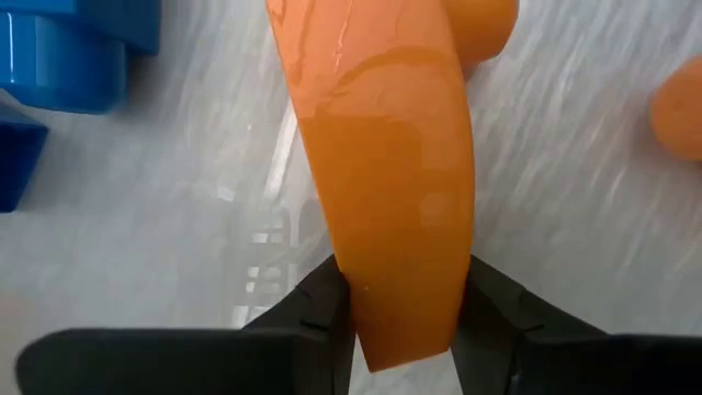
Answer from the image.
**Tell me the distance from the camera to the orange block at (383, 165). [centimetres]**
6

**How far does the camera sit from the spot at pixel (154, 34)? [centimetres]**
10

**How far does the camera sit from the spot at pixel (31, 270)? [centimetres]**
12

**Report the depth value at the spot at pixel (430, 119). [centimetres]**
6

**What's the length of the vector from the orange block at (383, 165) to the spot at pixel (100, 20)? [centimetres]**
8

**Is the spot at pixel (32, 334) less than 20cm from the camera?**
yes

